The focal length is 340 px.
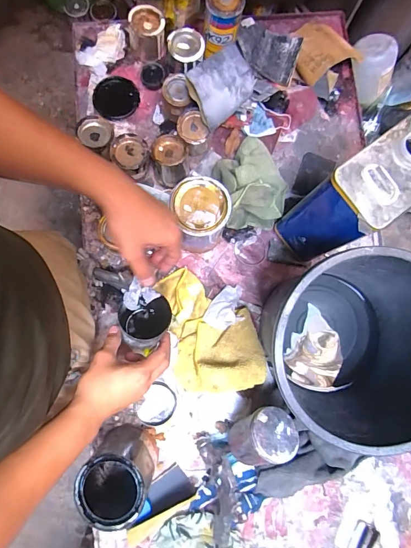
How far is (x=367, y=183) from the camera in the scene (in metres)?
0.49

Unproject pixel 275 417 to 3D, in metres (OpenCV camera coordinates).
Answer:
(0.109, 0.228, 0.550)

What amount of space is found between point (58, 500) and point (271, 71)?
5.001 feet

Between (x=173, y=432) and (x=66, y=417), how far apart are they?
0.932 ft

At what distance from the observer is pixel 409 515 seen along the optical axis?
674mm

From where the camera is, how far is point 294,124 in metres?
0.77

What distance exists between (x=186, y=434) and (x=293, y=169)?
1.945 ft

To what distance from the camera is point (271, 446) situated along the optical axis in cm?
51.9

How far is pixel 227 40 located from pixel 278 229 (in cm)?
40.0

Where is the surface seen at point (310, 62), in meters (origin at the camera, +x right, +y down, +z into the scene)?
(0.222, -0.452, 0.753)

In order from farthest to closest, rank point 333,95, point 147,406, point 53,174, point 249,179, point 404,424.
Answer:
1. point 333,95
2. point 249,179
3. point 147,406
4. point 404,424
5. point 53,174

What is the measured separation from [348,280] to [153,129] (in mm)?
513

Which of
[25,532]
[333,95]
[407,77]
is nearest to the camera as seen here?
[333,95]

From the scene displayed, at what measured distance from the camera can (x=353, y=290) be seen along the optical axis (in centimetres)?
68.1

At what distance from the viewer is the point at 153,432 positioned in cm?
63.4

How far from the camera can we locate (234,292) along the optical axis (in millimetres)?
680

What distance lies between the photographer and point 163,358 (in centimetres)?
51.2

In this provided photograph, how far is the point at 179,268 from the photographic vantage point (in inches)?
27.08

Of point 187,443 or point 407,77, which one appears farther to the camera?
point 407,77

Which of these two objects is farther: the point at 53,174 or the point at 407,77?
the point at 407,77

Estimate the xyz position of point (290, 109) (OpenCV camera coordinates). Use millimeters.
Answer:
(180, -354, 753)

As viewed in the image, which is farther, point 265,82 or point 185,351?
point 265,82

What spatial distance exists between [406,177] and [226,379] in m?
0.42
